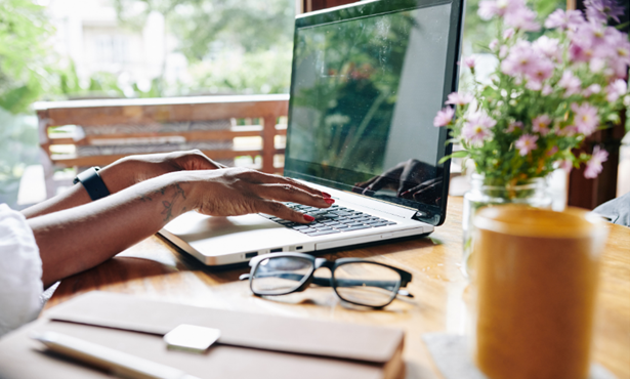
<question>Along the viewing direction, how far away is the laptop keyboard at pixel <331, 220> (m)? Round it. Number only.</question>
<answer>0.72</answer>
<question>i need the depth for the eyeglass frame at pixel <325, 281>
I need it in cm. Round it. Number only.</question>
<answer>55</answer>
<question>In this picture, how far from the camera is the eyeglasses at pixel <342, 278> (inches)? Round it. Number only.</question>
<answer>21</answer>
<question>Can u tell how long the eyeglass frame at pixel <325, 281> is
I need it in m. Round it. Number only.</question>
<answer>0.14</answer>
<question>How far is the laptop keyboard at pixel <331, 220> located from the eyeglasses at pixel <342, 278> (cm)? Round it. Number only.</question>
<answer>18</answer>
